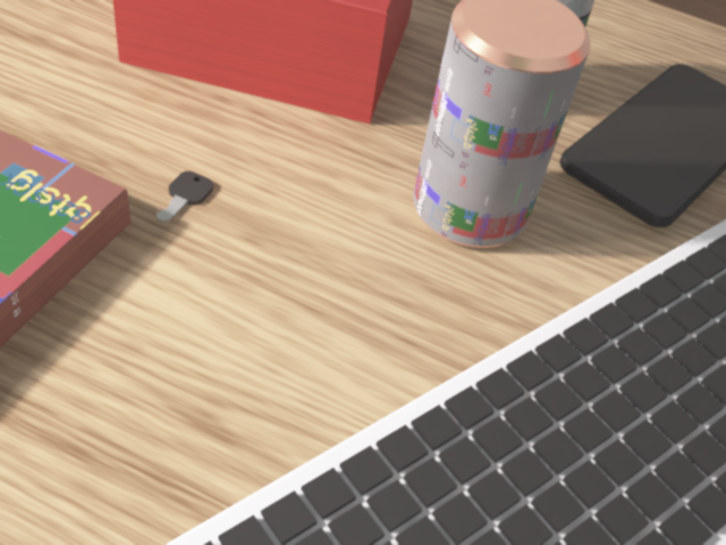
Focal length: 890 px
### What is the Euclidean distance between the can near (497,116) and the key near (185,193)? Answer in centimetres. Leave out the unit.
17.4

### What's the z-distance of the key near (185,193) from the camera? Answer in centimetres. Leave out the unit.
47.9

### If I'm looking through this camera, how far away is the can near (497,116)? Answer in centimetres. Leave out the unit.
41.2

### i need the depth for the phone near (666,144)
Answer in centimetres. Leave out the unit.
55.0

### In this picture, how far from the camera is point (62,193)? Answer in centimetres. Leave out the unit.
44.0

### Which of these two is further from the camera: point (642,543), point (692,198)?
point (692,198)

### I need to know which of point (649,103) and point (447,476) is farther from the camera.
point (649,103)

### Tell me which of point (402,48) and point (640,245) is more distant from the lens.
point (402,48)

